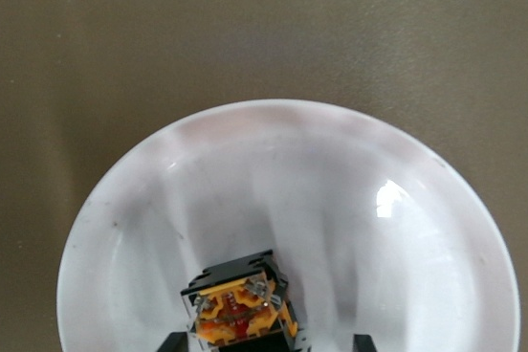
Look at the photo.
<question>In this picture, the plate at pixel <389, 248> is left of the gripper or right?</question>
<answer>Right</answer>
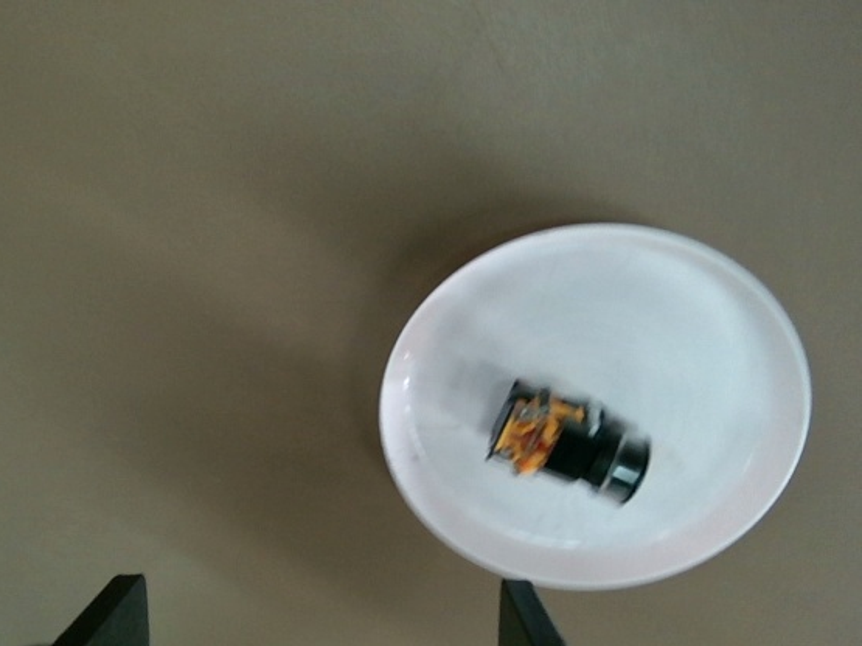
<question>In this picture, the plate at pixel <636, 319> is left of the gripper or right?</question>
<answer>Right</answer>
